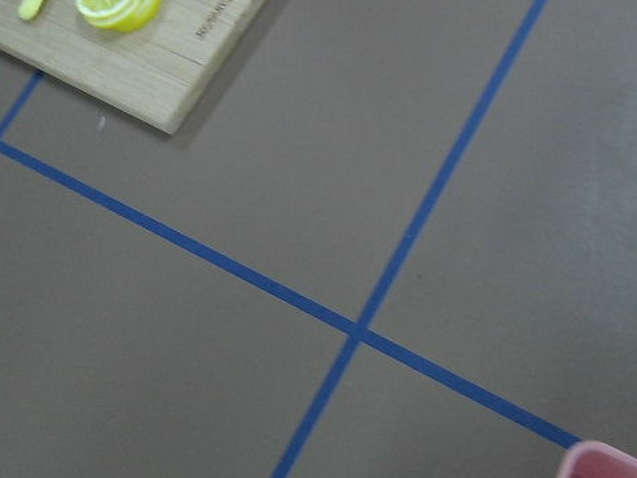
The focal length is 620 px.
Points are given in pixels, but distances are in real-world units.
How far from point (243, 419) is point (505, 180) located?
0.26 m

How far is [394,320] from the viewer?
17.57 inches

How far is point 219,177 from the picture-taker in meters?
0.53

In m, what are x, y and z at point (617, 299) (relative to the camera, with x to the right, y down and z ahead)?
(0.204, 0.041, 0.413)

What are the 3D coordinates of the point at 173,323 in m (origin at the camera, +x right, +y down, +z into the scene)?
(-0.112, 0.066, 0.490)

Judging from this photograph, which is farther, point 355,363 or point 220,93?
point 220,93

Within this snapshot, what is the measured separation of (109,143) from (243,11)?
0.541 feet

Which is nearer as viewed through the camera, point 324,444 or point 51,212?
point 324,444

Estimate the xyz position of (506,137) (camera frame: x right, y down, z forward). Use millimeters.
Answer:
(145, -78, 476)

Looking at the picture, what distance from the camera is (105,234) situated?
53.3 centimetres

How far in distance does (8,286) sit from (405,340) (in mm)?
338

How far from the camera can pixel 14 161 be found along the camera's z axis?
1.920 feet

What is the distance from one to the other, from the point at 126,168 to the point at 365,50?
22.8cm

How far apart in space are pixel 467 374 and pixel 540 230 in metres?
0.12

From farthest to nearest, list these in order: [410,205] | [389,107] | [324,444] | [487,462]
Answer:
[389,107], [410,205], [324,444], [487,462]

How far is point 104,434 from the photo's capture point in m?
0.47

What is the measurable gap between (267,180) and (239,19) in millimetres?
154

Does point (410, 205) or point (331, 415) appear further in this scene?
point (410, 205)

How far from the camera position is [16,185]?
22.64 inches

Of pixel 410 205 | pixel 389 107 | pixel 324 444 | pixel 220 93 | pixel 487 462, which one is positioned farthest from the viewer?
pixel 220 93

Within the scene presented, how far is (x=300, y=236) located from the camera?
1.603ft

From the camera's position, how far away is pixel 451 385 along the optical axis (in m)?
0.42

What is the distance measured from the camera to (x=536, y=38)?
1.641 ft
